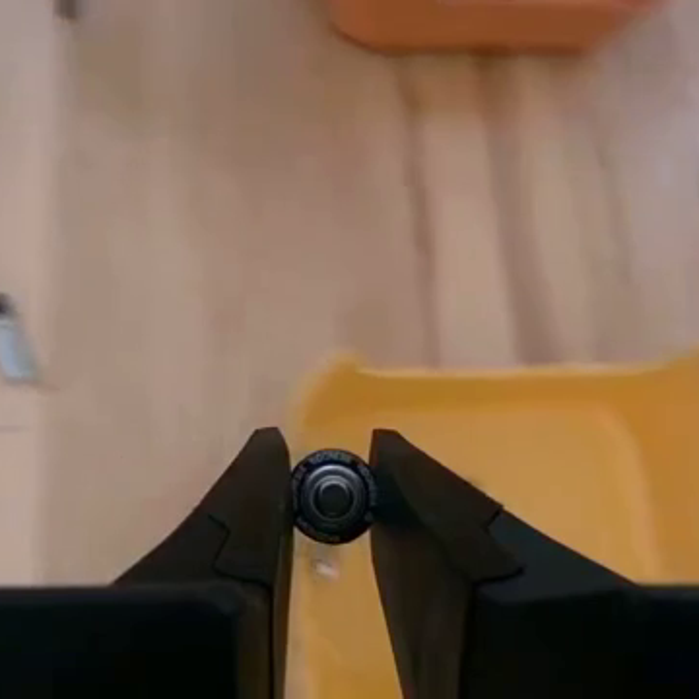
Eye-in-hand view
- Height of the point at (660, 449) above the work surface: 0.019 metres.
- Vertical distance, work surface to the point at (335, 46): 0.000 metres.
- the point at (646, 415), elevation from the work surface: 0.019 metres.
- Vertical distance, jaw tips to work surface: 0.189 metres.
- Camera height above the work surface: 0.297 metres.
